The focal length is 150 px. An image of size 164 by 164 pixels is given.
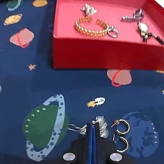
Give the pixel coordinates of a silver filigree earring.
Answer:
(102, 125)

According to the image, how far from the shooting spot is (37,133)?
13.7 centimetres

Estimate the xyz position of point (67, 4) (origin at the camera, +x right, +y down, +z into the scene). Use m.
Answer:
(-0.035, -0.175, 0.310)

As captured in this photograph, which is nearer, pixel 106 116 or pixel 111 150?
pixel 111 150

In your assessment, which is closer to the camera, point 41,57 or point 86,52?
point 86,52

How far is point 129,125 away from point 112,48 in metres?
0.089

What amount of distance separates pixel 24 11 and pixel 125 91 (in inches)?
10.44

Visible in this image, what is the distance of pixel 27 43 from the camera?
0.710ft

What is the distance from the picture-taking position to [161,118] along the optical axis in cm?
16.2

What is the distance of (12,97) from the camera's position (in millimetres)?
158

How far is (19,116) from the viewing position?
145 millimetres

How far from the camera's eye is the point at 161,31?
0.299m

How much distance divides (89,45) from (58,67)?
0.161 feet

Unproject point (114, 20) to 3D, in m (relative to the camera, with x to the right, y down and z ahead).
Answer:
(0.067, -0.130, 0.291)

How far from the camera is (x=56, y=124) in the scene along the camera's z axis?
0.145m

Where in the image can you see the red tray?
[124,56]

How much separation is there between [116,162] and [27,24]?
264mm

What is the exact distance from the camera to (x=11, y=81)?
6.70 inches

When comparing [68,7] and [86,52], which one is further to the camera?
[68,7]
